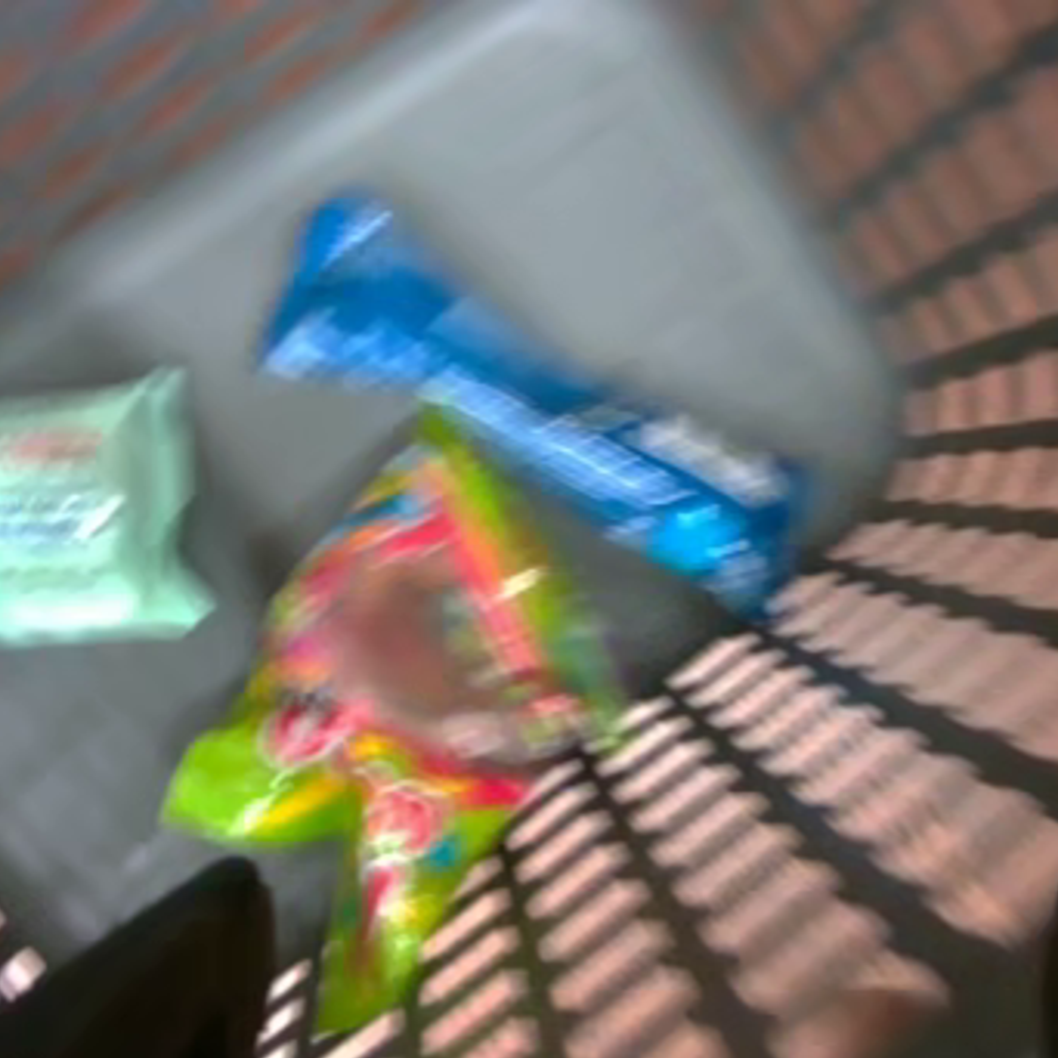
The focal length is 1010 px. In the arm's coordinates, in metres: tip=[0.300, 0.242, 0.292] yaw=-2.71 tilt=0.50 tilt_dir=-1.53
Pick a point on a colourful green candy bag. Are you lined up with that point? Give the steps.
Colourful green candy bag: pixel (431, 682)
Where the gripper would land: (495, 665)
Gap right in the image ≈ -0.020 m
Gap up in the image ≈ -0.005 m
Image right, in the arm's axes = (cos(yaw), sin(yaw)) = (cos(-2.71), sin(-2.71)) = (-0.908, -0.418)
Image up, in the arm's axes = (-sin(yaw), cos(yaw)) = (0.418, -0.908)
Move = gap right · image right + gap up · image up = -0.020 · (-0.908, -0.418) + (-0.005) · (0.418, -0.908) = (0.016, 0.013) m
Goal = tip + move = (0.300, 0.242) + (0.016, 0.013) = (0.316, 0.255) m
Length of the move = √(0.016² + 0.013²) = 0.021 m
Lined up (within 0.02 m)? 0.021 ≥ 0.02, so no
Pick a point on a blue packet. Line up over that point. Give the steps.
Blue packet: pixel (382, 326)
Where the gripper would land: (495, 665)
Gap right in the image ≈ -0.037 m
Gap up in the image ≈ 0.111 m
Image right, in the arm's axes = (cos(yaw), sin(yaw)) = (cos(-2.71), sin(-2.71)) = (-0.908, -0.418)
Image up, in the arm's axes = (-sin(yaw), cos(yaw)) = (0.418, -0.908)
Move = gap right · image right + gap up · image up = -0.037 · (-0.908, -0.418) + 0.111 · (0.418, -0.908) = (0.080, -0.085) m
Goal = tip + move = (0.300, 0.242) + (0.080, -0.085) = (0.380, 0.157) m
Length of the move = √(0.080² + (-0.085)²) = 0.117 m
Lined up before moving (within 0.02 m)? 0.117 ≥ 0.02, so no
